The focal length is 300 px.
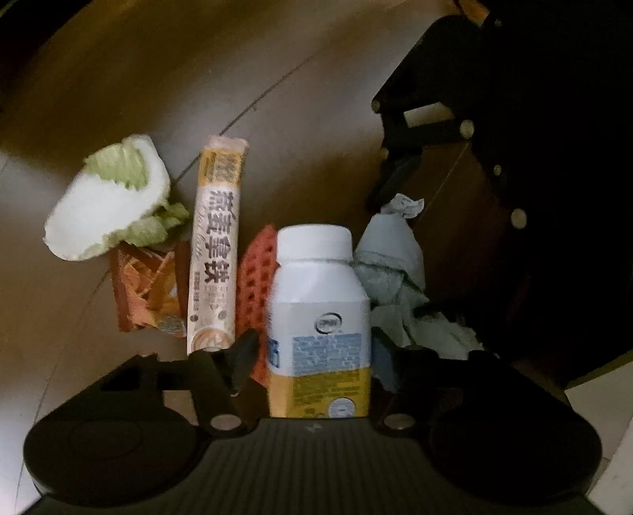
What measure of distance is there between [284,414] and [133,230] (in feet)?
0.364

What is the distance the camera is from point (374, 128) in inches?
7.45

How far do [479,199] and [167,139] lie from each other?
0.777 feet

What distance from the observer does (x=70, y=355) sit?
0.489 ft

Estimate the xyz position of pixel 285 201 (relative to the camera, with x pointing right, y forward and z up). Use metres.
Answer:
(-0.016, 0.179, 0.039)

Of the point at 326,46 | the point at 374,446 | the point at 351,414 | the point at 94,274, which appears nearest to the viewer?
the point at 374,446

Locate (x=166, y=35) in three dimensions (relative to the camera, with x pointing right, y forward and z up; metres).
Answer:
(-0.109, 0.152, 0.172)

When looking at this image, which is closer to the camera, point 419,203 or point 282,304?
point 282,304

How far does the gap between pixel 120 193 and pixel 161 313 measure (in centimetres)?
7.1

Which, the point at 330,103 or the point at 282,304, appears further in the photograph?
the point at 330,103

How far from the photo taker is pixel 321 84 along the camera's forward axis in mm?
180

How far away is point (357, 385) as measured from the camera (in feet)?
0.387

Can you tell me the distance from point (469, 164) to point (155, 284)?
244mm

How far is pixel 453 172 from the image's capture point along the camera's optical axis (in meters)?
0.206

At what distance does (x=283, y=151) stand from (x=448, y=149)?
0.429ft

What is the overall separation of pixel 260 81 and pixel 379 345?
0.177 metres

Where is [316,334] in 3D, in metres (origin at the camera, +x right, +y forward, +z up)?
(0.002, 0.116, -0.028)

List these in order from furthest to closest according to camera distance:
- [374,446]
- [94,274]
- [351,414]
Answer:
[94,274], [351,414], [374,446]

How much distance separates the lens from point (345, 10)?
0.594 feet

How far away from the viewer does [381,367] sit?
11.3 centimetres

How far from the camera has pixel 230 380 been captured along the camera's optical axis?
9.7 centimetres

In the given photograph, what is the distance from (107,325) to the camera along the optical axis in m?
0.156

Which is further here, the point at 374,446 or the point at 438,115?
the point at 438,115
